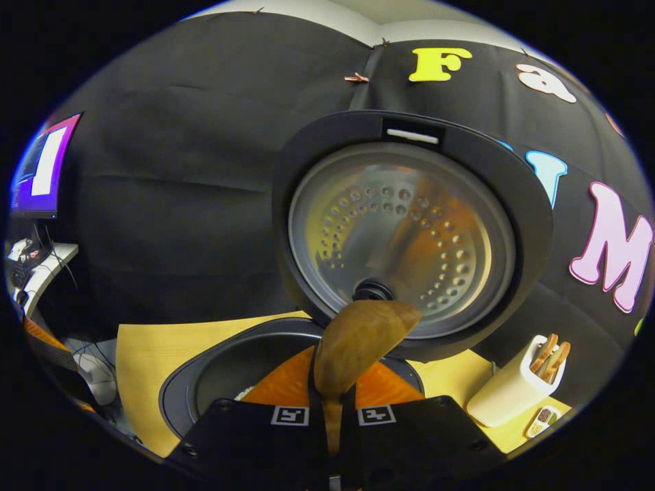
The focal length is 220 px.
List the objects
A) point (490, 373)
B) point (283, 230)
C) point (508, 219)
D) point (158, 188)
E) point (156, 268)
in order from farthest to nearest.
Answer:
point (156, 268)
point (158, 188)
point (490, 373)
point (283, 230)
point (508, 219)

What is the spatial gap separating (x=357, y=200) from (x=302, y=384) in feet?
0.487

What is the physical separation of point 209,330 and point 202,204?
1.901 ft

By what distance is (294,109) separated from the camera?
0.847 meters

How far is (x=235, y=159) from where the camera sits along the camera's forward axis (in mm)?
782

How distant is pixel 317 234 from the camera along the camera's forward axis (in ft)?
0.682

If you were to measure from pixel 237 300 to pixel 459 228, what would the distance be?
113.8cm

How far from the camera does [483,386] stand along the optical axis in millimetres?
297

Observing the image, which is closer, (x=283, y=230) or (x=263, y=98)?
(x=283, y=230)

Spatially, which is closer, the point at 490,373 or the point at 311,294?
the point at 311,294

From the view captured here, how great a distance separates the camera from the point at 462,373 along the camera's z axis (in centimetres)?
35.5

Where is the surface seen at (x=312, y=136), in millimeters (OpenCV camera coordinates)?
(-11, -91, 143)

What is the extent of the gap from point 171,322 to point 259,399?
1.100 m

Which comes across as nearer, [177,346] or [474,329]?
[474,329]

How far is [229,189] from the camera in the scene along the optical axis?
2.709ft

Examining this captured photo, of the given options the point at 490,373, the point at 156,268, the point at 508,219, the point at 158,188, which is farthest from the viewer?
the point at 156,268

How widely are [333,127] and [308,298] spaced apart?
0.193 m

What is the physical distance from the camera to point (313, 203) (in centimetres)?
19.2

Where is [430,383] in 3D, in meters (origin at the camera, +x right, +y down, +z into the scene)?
(0.222, 0.334, 0.340)

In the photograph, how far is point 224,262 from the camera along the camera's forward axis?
0.942 metres

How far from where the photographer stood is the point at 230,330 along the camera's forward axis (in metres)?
0.458

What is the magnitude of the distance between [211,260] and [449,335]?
38.01 inches

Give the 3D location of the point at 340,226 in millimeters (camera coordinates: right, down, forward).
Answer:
(11, -19, 192)
